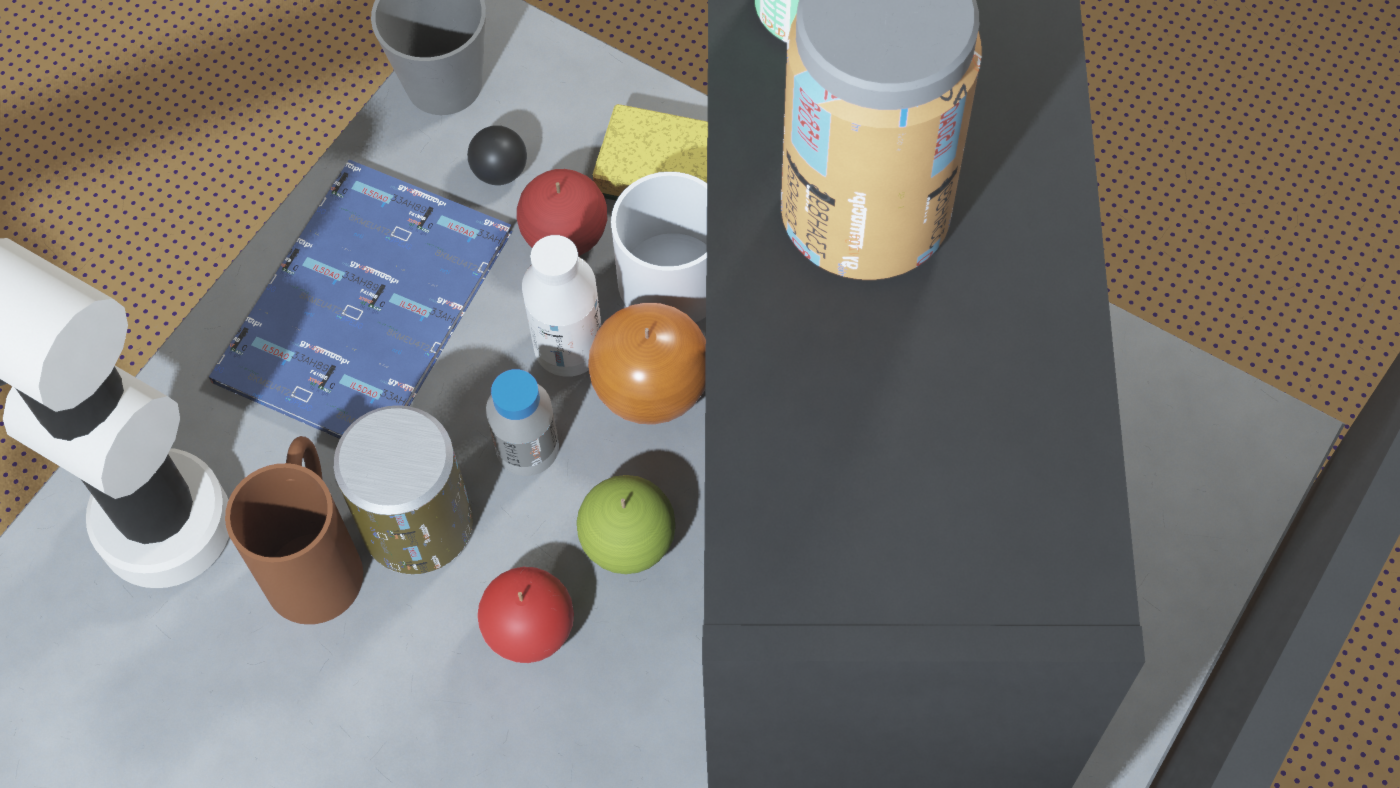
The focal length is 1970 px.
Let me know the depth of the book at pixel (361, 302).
1.38 metres

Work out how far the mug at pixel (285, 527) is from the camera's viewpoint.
1.28 metres

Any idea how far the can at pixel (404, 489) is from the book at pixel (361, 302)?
0.22 metres

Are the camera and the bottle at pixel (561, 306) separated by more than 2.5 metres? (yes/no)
no

